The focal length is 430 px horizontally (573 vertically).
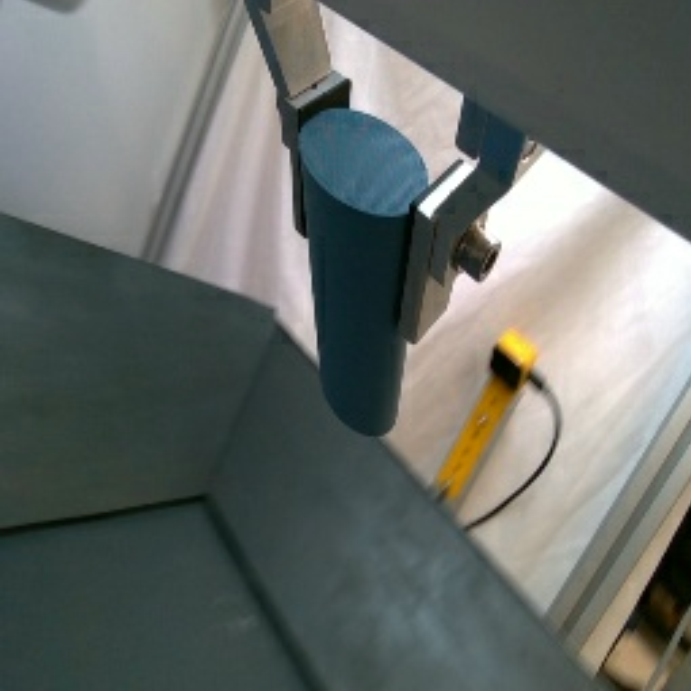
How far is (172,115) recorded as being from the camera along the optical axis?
3.057ft

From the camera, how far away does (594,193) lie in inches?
21.17

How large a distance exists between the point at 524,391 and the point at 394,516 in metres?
0.22

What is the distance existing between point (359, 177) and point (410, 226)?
18mm

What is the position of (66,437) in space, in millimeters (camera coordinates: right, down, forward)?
(-264, 65, 393)

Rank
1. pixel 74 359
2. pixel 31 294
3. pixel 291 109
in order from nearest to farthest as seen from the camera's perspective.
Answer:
pixel 291 109
pixel 31 294
pixel 74 359

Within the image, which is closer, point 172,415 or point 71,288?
point 71,288

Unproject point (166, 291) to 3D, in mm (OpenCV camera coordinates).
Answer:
(-215, -49, 505)

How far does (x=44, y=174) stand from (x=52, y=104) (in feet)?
0.34

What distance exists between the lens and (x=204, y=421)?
20.81 inches

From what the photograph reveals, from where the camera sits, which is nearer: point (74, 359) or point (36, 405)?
point (36, 405)

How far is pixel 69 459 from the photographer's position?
393 mm

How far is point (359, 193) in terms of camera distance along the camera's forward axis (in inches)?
4.50

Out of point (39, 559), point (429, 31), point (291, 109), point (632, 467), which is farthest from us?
point (632, 467)

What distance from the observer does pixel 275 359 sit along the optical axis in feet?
2.06

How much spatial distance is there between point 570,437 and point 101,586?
0.53 m

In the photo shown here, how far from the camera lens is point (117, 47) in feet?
2.70

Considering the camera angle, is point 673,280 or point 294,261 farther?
point 294,261

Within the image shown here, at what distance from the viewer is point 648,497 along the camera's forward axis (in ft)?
1.47

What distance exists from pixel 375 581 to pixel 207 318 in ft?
1.05

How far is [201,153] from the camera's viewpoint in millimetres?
941

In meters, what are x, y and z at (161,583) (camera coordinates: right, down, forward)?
(-0.179, 0.174, 0.405)

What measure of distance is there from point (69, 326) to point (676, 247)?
2.176 feet
